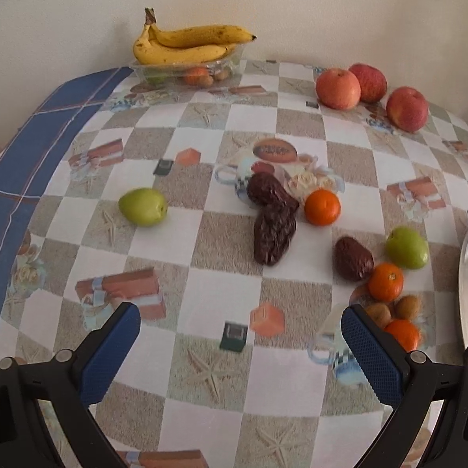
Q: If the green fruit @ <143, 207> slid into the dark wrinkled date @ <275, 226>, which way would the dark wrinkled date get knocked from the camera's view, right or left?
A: right
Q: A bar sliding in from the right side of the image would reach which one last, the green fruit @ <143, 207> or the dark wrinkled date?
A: the green fruit
